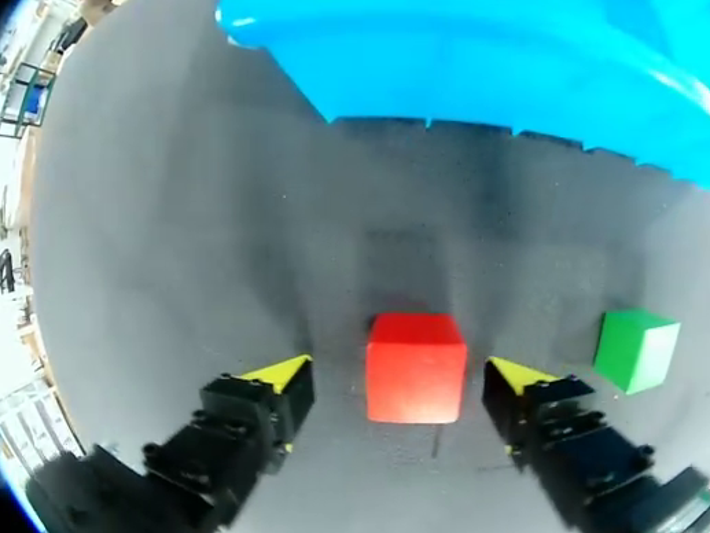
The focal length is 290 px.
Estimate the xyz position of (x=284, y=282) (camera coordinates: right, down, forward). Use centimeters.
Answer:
(-2.8, 0.6, 11.3)

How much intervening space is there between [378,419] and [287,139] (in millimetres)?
107

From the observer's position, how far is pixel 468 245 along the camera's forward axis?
0.098 m

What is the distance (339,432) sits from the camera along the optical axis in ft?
0.385

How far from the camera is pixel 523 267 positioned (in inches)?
3.77

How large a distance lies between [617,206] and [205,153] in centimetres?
18.6

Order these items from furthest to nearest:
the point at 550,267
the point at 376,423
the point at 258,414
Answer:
the point at 376,423 → the point at 550,267 → the point at 258,414

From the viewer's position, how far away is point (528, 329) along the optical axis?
99mm

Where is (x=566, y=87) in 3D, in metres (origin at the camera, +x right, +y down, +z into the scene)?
(0.049, -0.044, 0.046)

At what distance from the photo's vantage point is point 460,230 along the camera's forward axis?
9.8 centimetres

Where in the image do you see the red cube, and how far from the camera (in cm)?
(415, 367), 8.0 cm

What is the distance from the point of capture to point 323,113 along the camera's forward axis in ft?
0.307

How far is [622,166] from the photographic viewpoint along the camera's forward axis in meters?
0.081

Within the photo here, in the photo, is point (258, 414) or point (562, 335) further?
point (562, 335)

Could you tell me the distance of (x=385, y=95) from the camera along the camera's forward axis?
7.6 cm

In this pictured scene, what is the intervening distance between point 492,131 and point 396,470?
0.159m

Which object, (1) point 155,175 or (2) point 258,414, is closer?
(2) point 258,414

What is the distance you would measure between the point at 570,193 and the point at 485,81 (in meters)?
0.066
